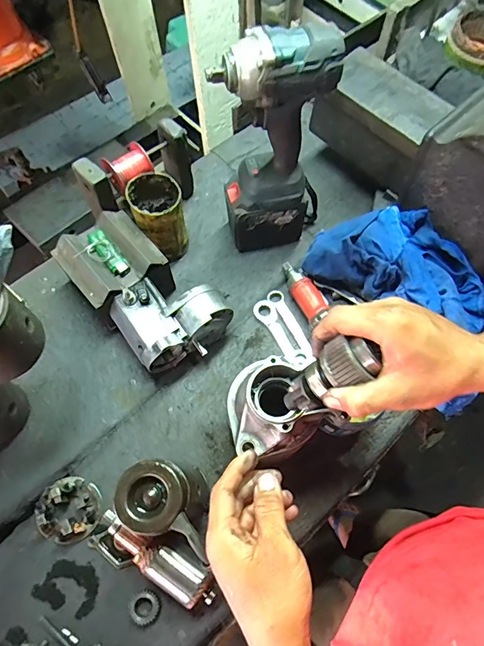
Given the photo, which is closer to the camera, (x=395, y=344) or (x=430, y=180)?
(x=395, y=344)

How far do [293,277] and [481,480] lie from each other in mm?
1164

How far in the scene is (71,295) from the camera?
662mm

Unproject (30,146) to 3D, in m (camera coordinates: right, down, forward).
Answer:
(-0.657, -0.542, 1.403)

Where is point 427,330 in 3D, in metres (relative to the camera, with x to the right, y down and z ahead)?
(0.136, 0.006, 0.289)

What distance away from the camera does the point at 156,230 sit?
61.7cm

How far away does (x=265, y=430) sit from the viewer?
42.7cm

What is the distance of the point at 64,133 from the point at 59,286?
3.185 feet

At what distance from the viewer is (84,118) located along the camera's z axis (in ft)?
4.779

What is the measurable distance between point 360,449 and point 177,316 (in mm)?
316

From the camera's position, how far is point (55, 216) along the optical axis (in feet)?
3.126

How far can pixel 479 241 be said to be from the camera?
575 mm

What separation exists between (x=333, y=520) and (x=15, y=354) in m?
1.112

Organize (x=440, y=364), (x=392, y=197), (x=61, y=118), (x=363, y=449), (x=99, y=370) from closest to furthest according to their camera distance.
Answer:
(x=440, y=364), (x=363, y=449), (x=99, y=370), (x=392, y=197), (x=61, y=118)

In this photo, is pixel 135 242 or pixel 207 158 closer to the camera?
pixel 135 242

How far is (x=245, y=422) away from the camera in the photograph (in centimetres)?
42.9

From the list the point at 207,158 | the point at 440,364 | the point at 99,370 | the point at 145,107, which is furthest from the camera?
the point at 145,107

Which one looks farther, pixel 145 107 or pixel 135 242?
pixel 145 107

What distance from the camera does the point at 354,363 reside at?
0.309m

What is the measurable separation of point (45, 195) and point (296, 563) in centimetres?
94.5

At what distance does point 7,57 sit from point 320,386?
71.4 cm

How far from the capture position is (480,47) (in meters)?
0.781

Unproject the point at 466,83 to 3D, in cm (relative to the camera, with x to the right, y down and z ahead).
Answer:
(41.9, -43.9, 78.0)
